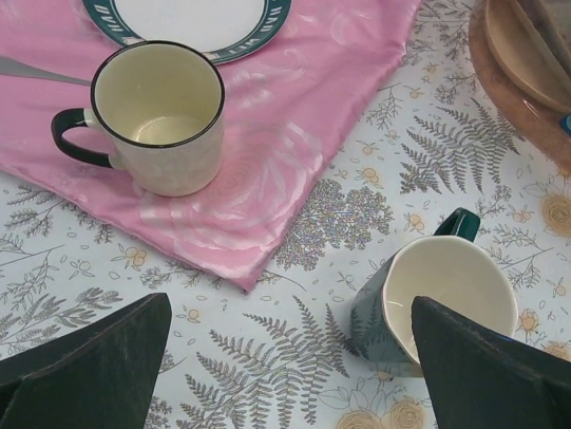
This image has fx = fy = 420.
Question: If this photo were printed on clear film and viewed from the front, would the mug at (157, 92) be on the left or right of the metal utensil at (2, 66)?
Answer: right

Question: Which side edge of the image is the mug at (157, 92) close to, right or left?
Answer: left

Question: From which side should air be blown at the metal utensil at (2, 66) to move it toward the photo's middle, left or right?
Answer: left

